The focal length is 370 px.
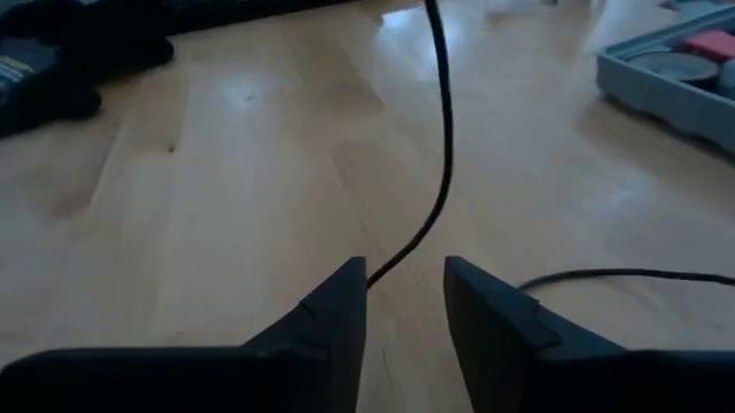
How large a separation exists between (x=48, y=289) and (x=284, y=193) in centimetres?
10.5

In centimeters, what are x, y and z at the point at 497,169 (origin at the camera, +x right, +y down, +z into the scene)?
(6.3, -1.9, 18.3)

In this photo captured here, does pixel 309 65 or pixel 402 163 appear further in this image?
pixel 309 65

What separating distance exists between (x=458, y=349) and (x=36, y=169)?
265 mm

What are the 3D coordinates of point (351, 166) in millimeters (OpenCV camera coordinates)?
(-9, -22, 195)

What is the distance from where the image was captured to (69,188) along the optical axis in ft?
0.674

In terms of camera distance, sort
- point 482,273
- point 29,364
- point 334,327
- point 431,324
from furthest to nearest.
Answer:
point 431,324 > point 482,273 > point 334,327 > point 29,364

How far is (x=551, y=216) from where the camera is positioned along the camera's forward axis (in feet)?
0.515

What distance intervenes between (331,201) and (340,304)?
0.107 meters

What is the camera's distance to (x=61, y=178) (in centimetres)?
21.4

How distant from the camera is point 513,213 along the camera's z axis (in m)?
0.160

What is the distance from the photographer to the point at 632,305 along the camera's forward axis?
0.124 metres

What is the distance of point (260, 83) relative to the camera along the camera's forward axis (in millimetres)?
283

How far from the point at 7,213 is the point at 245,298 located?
15.5 centimetres

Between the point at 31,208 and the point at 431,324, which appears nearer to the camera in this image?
the point at 431,324

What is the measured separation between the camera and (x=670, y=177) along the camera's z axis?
6.58 inches

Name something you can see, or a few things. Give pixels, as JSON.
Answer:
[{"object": "wire", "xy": [448, 150]}]

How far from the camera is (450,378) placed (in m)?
0.113
